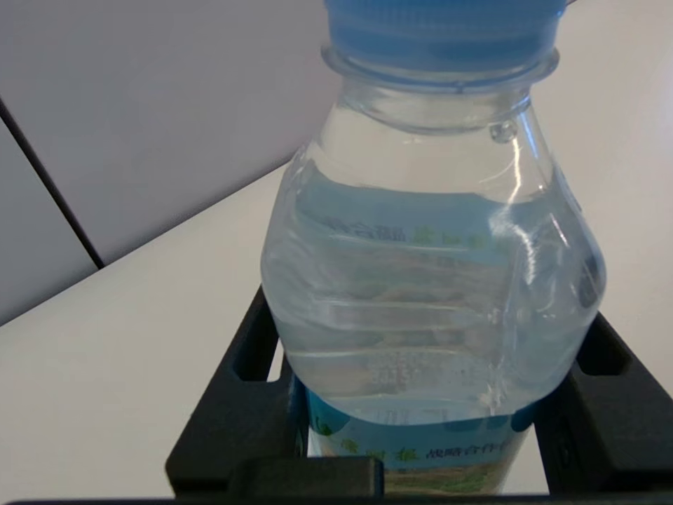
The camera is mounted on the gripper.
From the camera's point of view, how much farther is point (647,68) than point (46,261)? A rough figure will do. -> Roughly 159 millimeters farther from the camera.
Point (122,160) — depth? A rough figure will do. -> Approximately 241 millimeters.
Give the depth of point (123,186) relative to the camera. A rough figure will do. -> Estimated at 248 millimeters.
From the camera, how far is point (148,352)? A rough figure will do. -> I'd say 217 millimeters.
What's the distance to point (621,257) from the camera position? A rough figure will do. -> It's 238 millimeters away.
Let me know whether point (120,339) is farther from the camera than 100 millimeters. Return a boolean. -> true
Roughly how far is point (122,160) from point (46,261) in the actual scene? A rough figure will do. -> Straight line: 63 millimeters.
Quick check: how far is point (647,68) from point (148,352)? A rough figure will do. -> About 475 millimeters apart.
